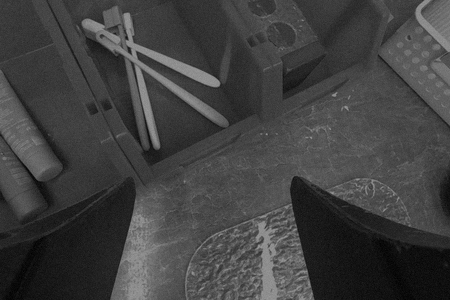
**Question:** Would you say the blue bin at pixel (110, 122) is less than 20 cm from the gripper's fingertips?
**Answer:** yep

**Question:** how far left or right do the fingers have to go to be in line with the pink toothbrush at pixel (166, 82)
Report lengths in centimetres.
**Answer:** For the pink toothbrush at pixel (166, 82): 5.6 cm left.

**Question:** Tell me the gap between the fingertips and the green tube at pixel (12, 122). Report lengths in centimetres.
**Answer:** 26.6 cm away.

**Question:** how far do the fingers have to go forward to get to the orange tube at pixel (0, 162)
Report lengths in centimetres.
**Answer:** Approx. 8.4 cm.

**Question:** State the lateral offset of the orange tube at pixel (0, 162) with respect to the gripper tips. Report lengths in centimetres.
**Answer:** Just about 21.6 cm left.

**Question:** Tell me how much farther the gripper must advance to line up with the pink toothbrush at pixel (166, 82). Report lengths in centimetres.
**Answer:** That'd be 19.1 cm.

